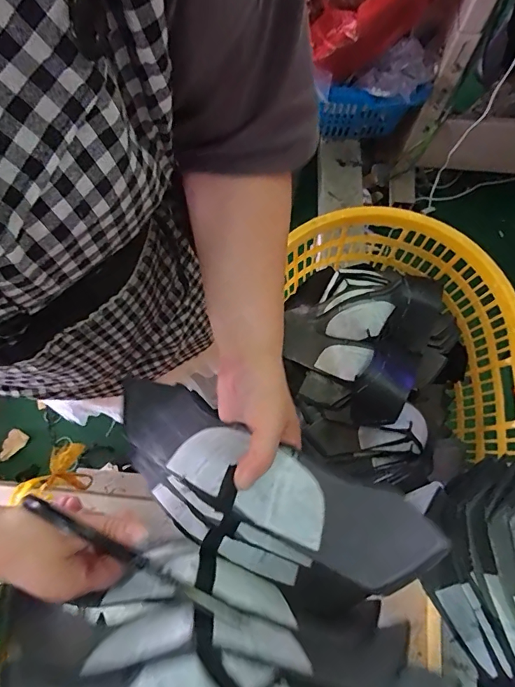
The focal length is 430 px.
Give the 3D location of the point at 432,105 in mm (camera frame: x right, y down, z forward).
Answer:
(436, -595, 1084)

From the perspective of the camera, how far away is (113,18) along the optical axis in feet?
0.630

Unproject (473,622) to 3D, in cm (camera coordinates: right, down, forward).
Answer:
(19.3, 25.0, 38.8)

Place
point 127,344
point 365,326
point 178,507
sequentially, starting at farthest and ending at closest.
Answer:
point 365,326 > point 127,344 > point 178,507

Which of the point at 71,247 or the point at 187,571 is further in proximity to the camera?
the point at 187,571

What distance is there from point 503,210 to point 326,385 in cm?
106.9

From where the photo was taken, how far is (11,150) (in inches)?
7.18

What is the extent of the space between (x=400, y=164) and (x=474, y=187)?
0.335 m

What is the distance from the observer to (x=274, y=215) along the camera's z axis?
1.163 ft

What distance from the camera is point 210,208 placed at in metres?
0.351

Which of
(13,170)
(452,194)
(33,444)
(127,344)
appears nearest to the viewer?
(13,170)

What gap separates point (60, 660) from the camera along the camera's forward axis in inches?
11.98

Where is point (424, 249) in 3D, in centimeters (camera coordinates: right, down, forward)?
(31.4, -17.7, 81.7)

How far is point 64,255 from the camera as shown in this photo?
0.232 metres

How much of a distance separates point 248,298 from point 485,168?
4.282 feet

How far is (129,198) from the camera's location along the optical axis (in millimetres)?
242

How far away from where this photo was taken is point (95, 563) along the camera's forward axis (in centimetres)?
33.3

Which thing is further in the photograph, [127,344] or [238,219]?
[127,344]

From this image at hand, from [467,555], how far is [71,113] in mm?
450

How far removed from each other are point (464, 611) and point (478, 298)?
1.807 feet

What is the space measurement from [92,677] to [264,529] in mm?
151

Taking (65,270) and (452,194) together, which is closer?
(65,270)

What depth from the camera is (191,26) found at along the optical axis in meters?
0.217
